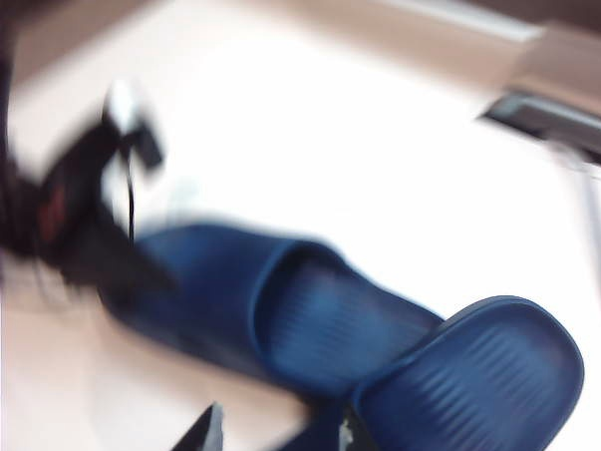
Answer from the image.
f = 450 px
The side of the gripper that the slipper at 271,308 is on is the left.
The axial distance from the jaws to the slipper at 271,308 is 19.0 centimetres.
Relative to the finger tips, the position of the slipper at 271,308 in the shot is higher.
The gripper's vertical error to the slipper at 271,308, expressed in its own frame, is 13.3 centimetres down.
